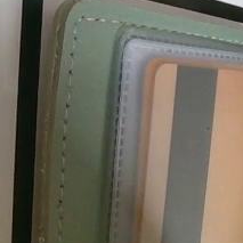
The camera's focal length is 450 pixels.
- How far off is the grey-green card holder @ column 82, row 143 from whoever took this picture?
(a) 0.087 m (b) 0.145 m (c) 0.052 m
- (a)
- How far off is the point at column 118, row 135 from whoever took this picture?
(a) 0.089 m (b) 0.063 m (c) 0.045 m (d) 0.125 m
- (a)
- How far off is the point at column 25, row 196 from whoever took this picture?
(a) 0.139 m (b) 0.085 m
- (b)
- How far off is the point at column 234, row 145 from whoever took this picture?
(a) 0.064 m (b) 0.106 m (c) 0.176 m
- (b)
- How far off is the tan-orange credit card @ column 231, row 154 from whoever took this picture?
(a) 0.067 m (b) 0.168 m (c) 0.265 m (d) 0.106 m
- (d)
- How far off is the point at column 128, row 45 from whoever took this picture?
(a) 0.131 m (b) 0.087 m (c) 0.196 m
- (b)
